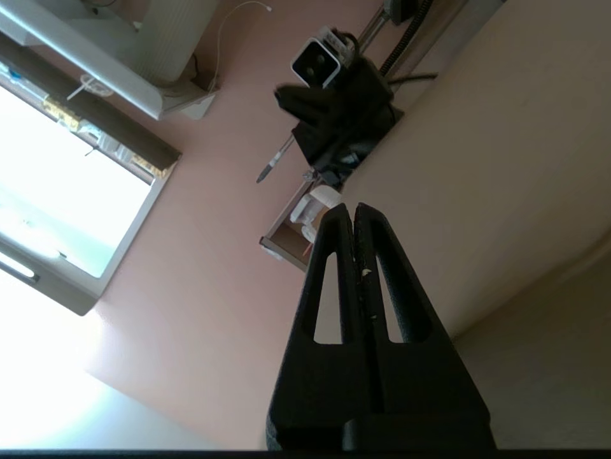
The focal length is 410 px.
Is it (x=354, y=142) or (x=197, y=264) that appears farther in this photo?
(x=197, y=264)

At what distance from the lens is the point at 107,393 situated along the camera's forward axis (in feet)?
7.202

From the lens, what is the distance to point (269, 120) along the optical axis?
4.892 ft

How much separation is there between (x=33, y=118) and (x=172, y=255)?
761 mm

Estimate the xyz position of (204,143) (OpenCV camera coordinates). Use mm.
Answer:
(-380, -325, 1564)

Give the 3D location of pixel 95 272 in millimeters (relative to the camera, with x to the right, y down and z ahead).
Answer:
(-958, 197, 1897)

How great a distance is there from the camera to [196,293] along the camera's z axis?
6.106ft

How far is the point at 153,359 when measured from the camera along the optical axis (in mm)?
2061

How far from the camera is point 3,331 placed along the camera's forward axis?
206.4 cm

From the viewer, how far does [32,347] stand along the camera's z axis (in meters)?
2.098

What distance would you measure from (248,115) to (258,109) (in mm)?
44

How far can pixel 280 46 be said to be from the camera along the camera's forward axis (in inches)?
54.09

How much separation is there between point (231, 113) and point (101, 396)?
1671 mm

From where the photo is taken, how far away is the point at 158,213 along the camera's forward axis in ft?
5.648

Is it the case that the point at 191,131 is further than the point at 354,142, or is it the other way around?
the point at 191,131

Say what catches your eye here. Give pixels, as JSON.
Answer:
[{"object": "cardboard", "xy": [545, 159]}]

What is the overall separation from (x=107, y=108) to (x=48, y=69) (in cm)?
22.8

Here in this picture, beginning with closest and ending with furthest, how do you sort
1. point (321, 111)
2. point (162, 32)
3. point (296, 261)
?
point (321, 111)
point (162, 32)
point (296, 261)
